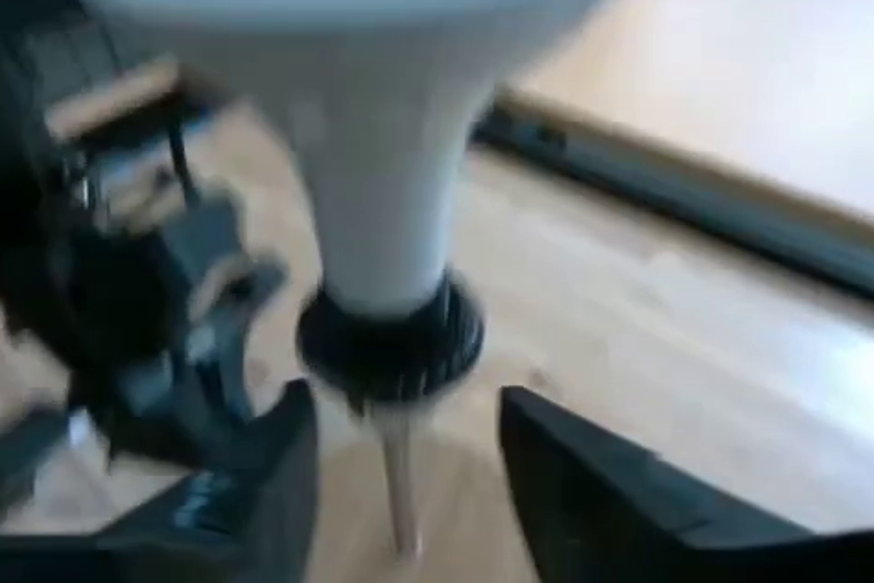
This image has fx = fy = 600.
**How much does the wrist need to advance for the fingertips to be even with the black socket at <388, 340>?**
Around 4.6 cm forward.

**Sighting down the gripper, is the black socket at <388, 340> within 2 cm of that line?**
Yes.

